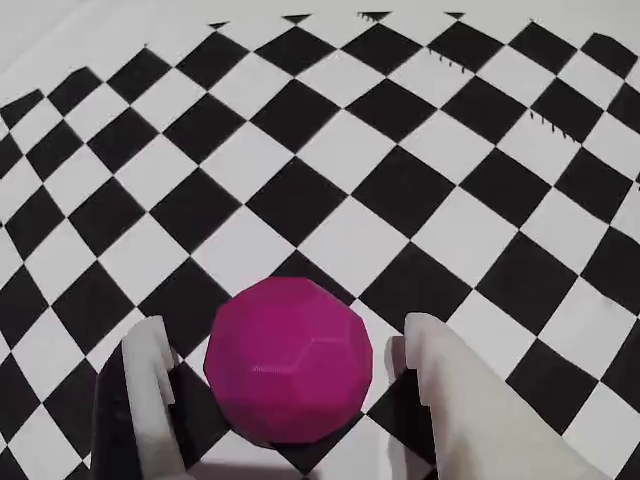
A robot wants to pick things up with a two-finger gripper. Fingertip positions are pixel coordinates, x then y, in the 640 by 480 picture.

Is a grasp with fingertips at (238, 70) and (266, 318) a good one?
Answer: No

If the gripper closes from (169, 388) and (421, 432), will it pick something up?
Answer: Yes

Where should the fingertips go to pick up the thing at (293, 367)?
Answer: [[187, 432], [404, 312]]

